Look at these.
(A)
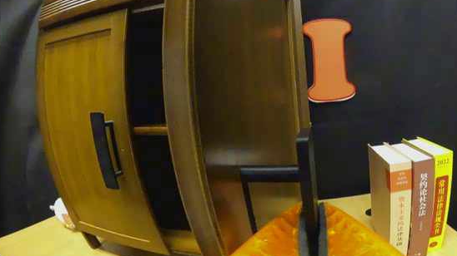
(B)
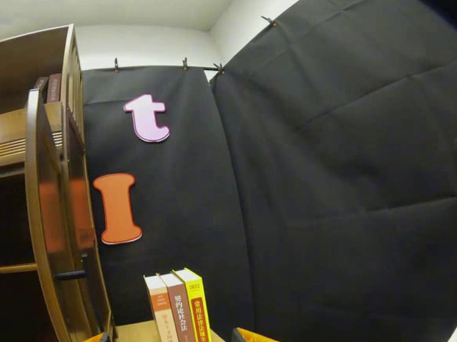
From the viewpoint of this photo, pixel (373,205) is 689 mm away.
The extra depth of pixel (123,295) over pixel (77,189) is 296 mm.
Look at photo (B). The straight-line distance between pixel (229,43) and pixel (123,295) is 2370 mm.
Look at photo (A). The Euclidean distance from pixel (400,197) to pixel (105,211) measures 603 mm.
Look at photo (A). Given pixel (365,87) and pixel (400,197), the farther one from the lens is pixel (365,87).
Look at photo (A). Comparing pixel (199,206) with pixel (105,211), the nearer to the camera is pixel (199,206).
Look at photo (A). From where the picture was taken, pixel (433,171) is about 367 mm away.
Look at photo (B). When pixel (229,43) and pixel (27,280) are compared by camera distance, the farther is pixel (229,43).
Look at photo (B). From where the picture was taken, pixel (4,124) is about 394 mm away.
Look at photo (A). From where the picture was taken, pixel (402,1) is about 735 mm away.
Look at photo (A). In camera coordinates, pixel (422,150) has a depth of 422 mm.
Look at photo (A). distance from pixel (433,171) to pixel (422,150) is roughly 70 mm
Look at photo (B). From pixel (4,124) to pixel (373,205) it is 1027 mm.
